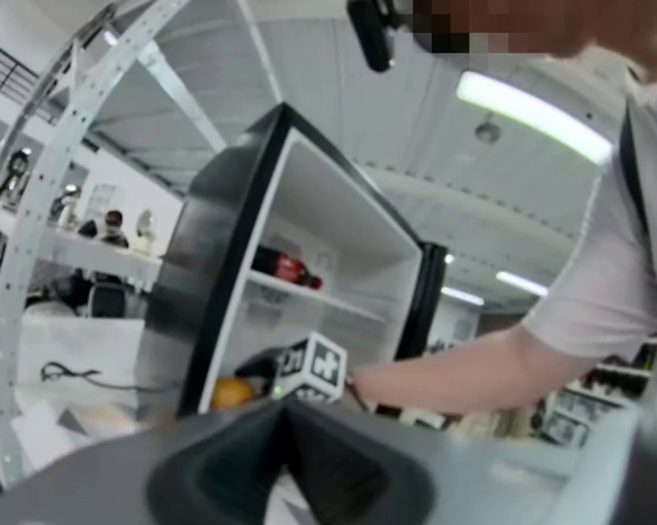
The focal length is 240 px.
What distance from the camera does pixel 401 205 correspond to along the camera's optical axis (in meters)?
3.387

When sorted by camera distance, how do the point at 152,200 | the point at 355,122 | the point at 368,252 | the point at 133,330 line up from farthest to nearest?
the point at 152,200 > the point at 355,122 > the point at 133,330 > the point at 368,252

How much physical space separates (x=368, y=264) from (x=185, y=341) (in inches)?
17.18

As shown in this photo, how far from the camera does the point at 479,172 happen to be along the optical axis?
7.640 ft

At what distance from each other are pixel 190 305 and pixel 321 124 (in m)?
2.576

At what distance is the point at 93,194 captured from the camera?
2.650 meters

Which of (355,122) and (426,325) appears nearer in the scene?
(426,325)

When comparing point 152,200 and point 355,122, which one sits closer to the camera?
point 355,122

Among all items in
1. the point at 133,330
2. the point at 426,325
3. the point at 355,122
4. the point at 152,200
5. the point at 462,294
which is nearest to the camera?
the point at 426,325

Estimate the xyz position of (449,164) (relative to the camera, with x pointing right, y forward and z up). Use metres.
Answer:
(1.305, 2.389, 1.036)

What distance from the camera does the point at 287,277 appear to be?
0.402m

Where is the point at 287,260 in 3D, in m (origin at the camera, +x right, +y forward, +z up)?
(-0.072, 0.407, 0.005)

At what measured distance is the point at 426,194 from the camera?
108.01 inches

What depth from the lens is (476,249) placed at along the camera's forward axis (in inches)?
152.79

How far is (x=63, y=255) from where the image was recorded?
24.5 cm

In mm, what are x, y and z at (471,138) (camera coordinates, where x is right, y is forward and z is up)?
(1323, 1945, 1124)

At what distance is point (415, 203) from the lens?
3241 mm

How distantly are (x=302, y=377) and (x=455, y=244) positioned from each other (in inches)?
171.99

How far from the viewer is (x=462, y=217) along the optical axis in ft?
10.393

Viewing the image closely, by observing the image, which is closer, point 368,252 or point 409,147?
point 368,252

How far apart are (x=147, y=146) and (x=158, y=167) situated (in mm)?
206

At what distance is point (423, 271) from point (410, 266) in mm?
30

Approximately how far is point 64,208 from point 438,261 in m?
2.579
